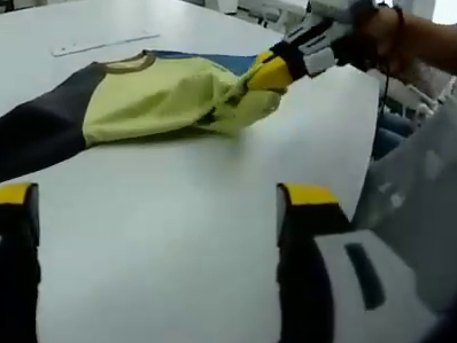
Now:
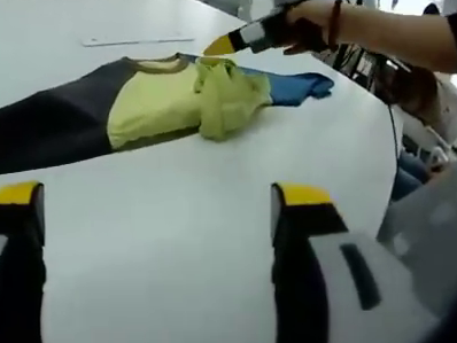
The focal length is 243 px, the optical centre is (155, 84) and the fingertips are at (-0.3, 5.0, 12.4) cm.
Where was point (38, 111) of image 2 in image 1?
[21, 123]
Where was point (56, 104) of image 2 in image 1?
[37, 115]
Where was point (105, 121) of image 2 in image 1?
[82, 125]
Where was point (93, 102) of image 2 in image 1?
[69, 109]
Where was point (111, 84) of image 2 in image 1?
[84, 89]
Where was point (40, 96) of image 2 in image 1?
[21, 109]
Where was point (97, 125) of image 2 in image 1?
[76, 130]
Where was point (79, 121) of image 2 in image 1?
[60, 127]
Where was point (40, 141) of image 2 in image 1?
[27, 150]
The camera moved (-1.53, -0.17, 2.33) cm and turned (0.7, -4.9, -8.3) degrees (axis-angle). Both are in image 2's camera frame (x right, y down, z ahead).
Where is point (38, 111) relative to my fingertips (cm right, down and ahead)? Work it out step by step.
In image 1: (21, 123)
Lens distortion: too large to triangulate
Depth ≈ 23.4 cm
Right of the camera ≈ -12.3 cm
Down from the camera ≈ 2.8 cm
From the fingertips = (right, down, depth) − fingertips = (-12.3, 2.8, 23.4) − (-0.3, 5.0, 12.4) = (-12.0, -2.2, 11.0) cm
Between the fingers? no
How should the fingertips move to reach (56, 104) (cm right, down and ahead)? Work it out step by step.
In image 1: (37, 115)
Lens distortion: too large to triangulate
Depth ≈ 25.0 cm
Right of the camera ≈ -10.8 cm
Down from the camera ≈ 2.2 cm
From the fingertips = (right, down, depth) − fingertips = (-10.8, 2.2, 25.0) − (-0.3, 5.0, 12.4) = (-10.5, -2.8, 12.6) cm
Between the fingers? no
